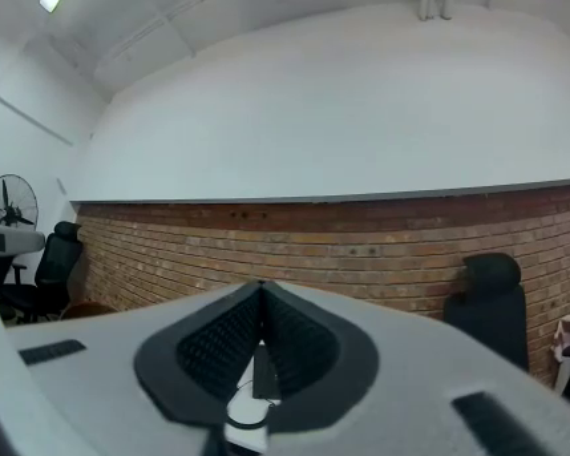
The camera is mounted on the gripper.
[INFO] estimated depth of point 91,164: 64.3 in
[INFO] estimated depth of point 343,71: 36.6 in
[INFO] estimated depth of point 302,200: 36.1 in
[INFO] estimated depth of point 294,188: 35.0 in
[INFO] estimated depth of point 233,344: 3.6 in
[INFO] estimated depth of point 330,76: 37.2 in
